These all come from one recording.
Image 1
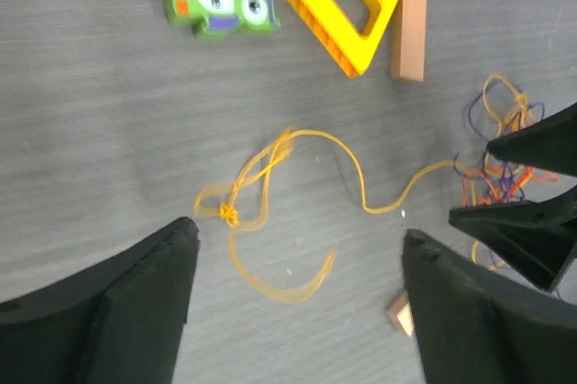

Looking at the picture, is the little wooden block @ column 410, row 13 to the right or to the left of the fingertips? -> Right.
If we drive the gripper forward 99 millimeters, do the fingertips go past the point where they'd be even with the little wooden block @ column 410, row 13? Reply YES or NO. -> NO.
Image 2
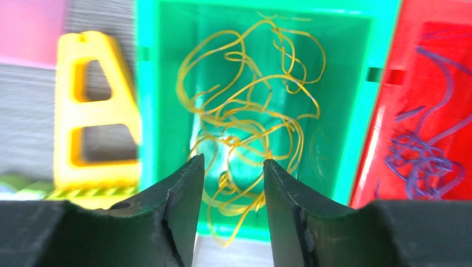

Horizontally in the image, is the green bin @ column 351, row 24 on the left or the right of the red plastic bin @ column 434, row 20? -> Left.
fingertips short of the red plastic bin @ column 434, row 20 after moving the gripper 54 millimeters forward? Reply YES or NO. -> YES.
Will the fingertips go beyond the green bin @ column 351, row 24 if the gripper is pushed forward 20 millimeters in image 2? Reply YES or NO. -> NO.
